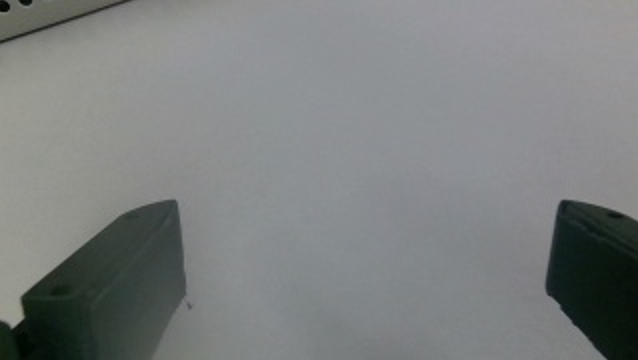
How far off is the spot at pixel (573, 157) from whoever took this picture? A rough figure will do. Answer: Roughly 0.21 meters.
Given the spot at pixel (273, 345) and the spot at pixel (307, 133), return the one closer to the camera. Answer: The spot at pixel (273, 345).
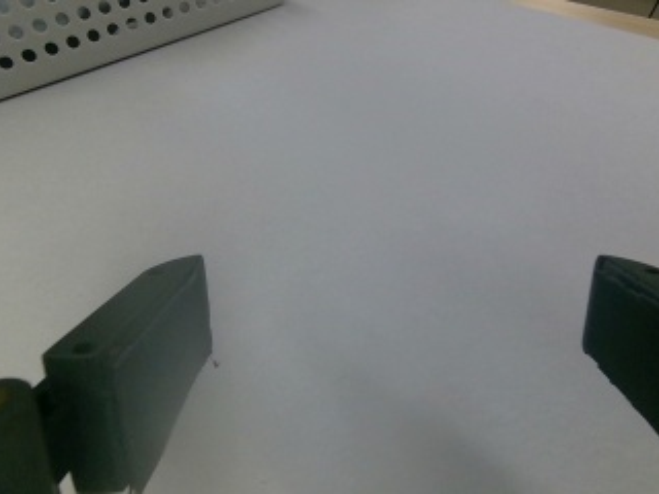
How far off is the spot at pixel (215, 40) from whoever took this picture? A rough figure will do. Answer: Roughly 0.37 meters.
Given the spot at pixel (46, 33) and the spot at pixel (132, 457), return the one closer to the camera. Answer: The spot at pixel (132, 457).
